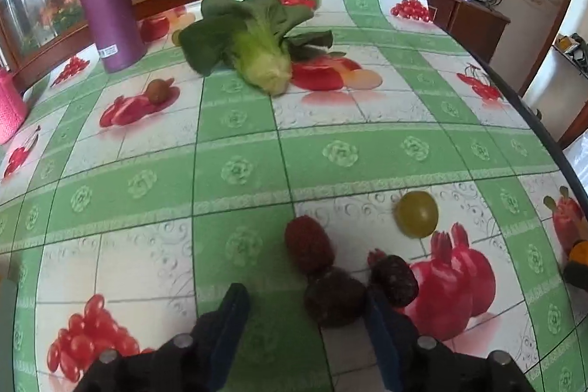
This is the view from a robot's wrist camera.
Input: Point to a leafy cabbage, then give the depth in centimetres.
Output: (250, 38), 17.6 centimeters
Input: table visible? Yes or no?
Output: Yes.
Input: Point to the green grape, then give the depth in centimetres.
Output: (417, 213), 13.1 centimeters
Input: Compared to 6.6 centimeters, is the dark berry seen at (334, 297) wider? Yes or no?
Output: No.
